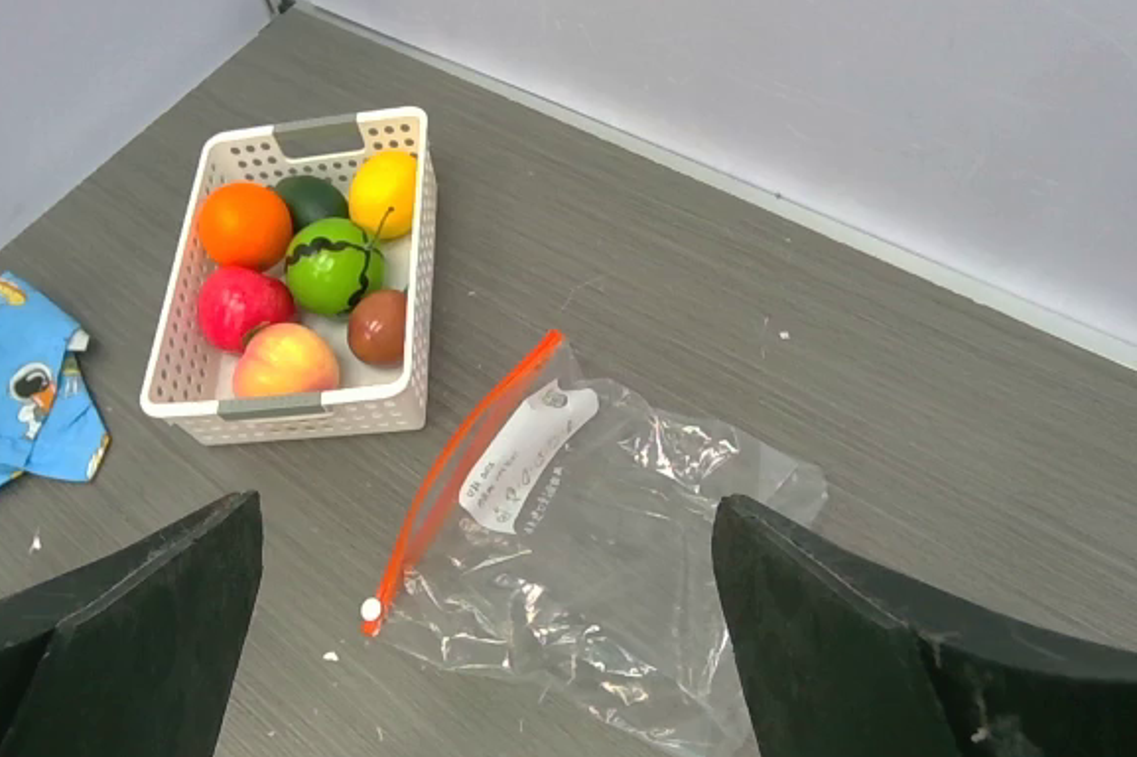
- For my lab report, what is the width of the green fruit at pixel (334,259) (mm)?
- 75 millimetres.
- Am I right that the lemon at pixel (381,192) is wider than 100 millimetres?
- No.
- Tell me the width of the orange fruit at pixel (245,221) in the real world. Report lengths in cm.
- 7.7 centimetres.
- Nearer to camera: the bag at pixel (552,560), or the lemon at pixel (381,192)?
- The bag.
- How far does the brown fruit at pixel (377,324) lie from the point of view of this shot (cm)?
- 61.3 centimetres.
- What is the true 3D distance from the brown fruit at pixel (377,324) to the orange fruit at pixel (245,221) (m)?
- 0.149 metres.
